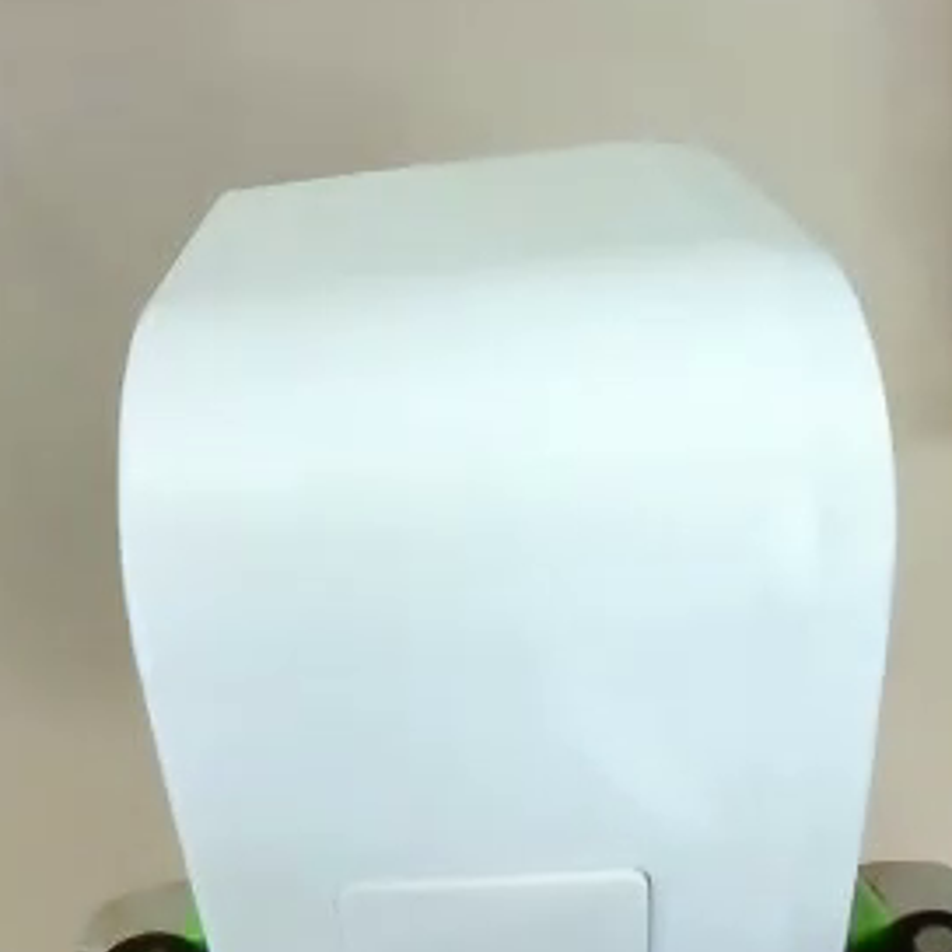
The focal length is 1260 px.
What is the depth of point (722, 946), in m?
0.09
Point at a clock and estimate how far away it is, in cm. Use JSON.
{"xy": [502, 603], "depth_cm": 7.8}
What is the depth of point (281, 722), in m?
0.08
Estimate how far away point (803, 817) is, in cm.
8.5
